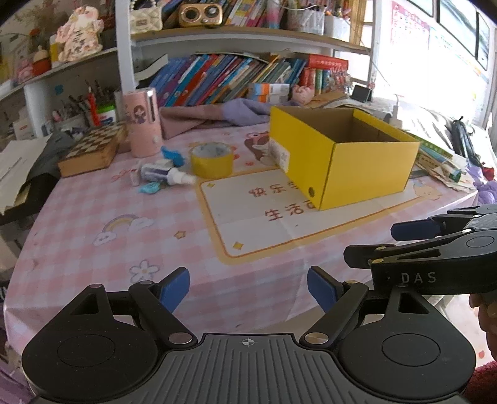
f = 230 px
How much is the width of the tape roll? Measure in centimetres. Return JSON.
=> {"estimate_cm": 8.1}
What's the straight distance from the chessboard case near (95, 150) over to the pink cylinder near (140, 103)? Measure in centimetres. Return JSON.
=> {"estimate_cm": 15.8}
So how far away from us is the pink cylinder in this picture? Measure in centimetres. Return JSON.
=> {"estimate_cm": 43.2}
